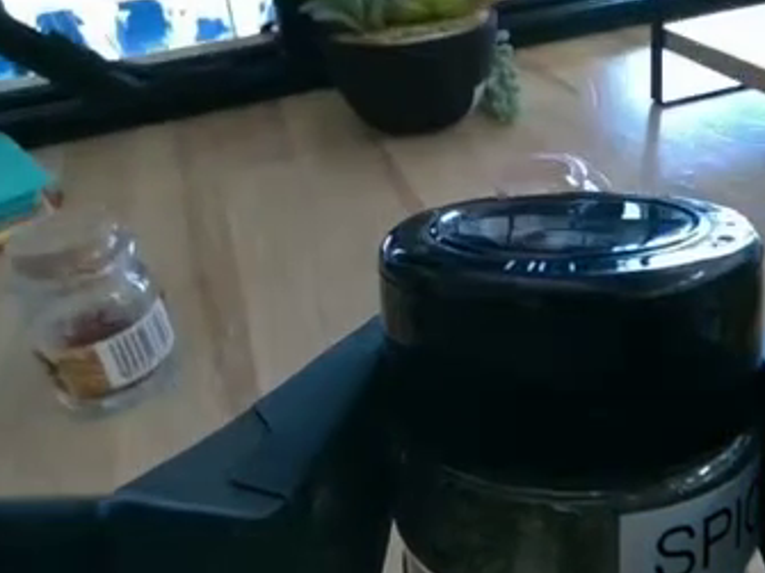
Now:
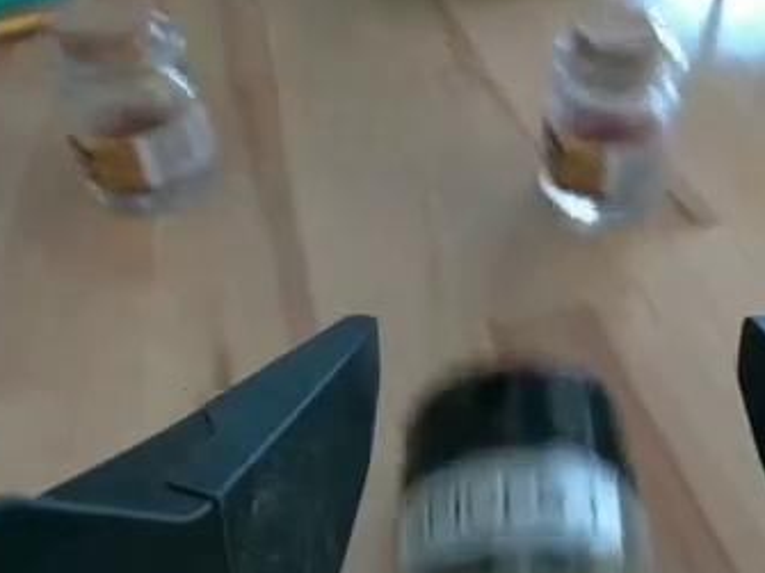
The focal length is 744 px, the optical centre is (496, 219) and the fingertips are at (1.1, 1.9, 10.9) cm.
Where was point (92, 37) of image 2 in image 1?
[49, 256]
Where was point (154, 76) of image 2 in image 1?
[111, 282]
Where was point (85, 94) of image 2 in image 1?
[47, 309]
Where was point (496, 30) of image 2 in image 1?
[445, 186]
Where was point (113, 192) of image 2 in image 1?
[79, 398]
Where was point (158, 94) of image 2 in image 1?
[116, 299]
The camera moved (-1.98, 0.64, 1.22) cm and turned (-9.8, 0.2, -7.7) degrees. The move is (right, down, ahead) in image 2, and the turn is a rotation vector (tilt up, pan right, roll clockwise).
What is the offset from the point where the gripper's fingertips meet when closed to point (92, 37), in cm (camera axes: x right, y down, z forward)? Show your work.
Same point in image 1: (49, 256)
Lens distortion: small
With the camera's turn undone = (49, 256) rotated by (9.8, -0.2, 7.7) degrees = (47, 67)
Disparity in x = 47 − 92 = -45 px
Pixels from centre = 47 − 496 = -449 px
Depth = (focal length × move right − pixels from centre × move ahead) ÷ disparity = (744 × (-1.98) − (-449) × 1.22) ÷ (-45) = (-1473.12 − (-547.78)) ÷ (-45) = -925.34 ÷ (-45) = 20.6 cm
Right of the camera ≈ -11.4 cm
Down from the camera ≈ -5.1 cm
From the fingertips = (right, down, depth) − fingertips = (-11.4, -5.1, 20.6) − (1.1, 1.9, 10.9) = (-12.5, -7.0, 9.7) cm
Would the fingertips close on that exact spot? no
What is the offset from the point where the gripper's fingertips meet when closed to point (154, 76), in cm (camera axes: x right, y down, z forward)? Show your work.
Same point in image 1: (111, 282)
Lens distortion: small
With the camera's turn undone = (111, 282) rotated by (9.8, -0.2, 7.7) degrees = (109, 102)
Disparity in x = 109 − 154 = -45 px
Pixels from centre = 109 − 496 = -387 px
Depth = (focal length × move right − pixels from centre × move ahead) ÷ disparity = (744 × (-1.98) − (-387) × 1.22) ÷ (-45) = (-1473.12 − (-472.14)) ÷ (-45) = -1000.98 ÷ (-45) = 22.2 cm
Right of the camera = (x − centre x) × depth ÷ focal length = (154 − 496) × 22.2 ÷ 744 = -10.2 cm
Down from the camera = (y − centre y) × depth ÷ focal length = (76 − 219) × 22.2 ÷ 744 = -4.3 cm
From the fingertips = (right, down, depth) − fingertips = (-10.2, -4.3, 22.2) − (1.1, 1.9, 10.9) = (-11.3, -6.2, 11.3) cm
Would the fingertips close on that exact spot? no
